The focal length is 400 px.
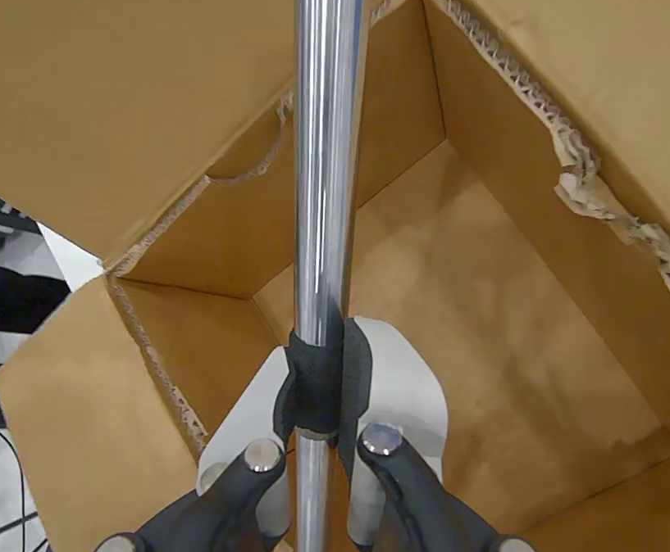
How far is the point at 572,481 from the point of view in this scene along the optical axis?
268 millimetres

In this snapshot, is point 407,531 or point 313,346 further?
point 313,346

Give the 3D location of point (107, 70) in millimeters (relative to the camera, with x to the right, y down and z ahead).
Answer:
(-104, -92, 187)

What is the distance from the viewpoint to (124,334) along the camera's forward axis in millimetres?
226

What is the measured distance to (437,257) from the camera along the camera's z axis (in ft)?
1.060

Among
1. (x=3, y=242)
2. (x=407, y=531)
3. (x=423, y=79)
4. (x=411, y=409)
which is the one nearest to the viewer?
(x=407, y=531)

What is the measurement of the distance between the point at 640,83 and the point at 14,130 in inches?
10.59

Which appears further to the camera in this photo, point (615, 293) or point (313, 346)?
point (615, 293)

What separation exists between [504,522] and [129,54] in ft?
1.240

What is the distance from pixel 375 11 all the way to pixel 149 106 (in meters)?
0.117

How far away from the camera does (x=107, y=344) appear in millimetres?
228

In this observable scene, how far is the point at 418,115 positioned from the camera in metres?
0.288

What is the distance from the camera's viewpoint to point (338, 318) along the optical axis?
0.115 meters

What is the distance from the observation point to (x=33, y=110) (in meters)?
0.187

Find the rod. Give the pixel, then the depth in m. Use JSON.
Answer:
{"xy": [323, 103], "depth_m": 0.094}

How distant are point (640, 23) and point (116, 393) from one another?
30.2 centimetres

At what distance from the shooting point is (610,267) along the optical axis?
0.627 ft

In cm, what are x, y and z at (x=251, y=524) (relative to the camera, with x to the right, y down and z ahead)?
(-1.7, 5.1, 7.3)
